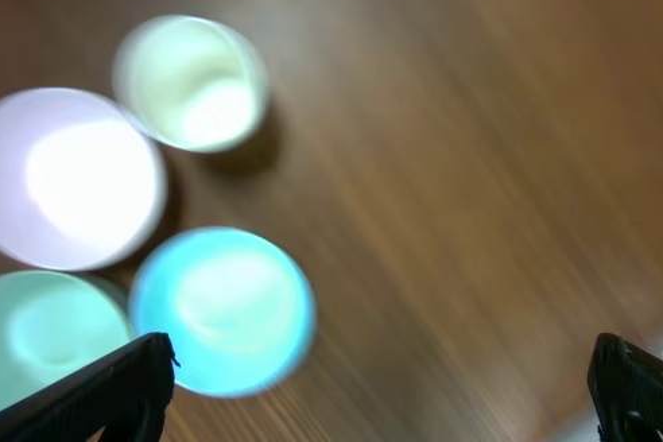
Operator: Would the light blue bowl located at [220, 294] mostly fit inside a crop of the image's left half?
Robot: Yes
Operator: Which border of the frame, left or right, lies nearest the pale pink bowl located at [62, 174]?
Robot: Left
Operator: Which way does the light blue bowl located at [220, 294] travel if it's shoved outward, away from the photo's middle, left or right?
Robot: Left
